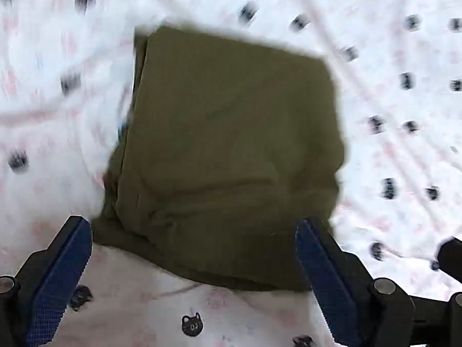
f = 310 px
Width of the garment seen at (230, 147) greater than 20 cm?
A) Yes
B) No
A)
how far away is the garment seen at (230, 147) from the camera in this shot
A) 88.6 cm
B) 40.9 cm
B)
